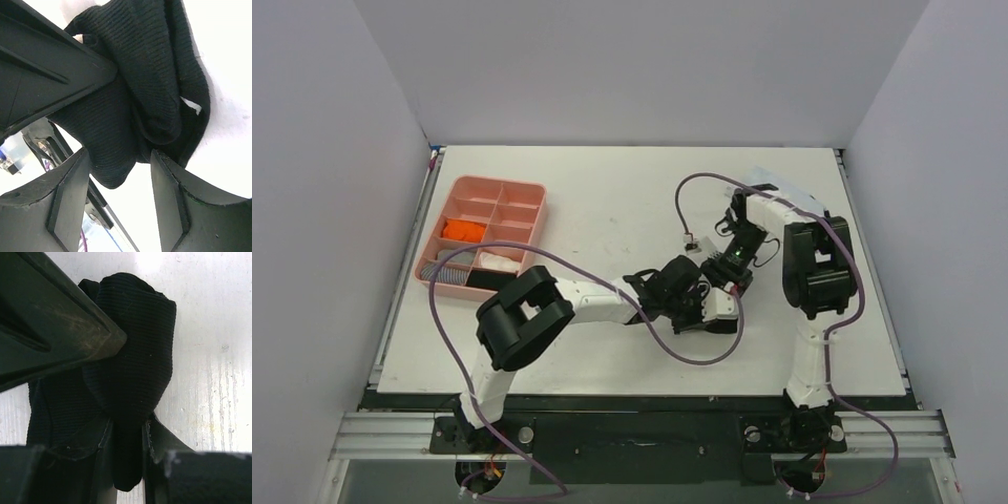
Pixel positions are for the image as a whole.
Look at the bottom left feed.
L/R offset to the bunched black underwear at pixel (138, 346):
0.5 centimetres right
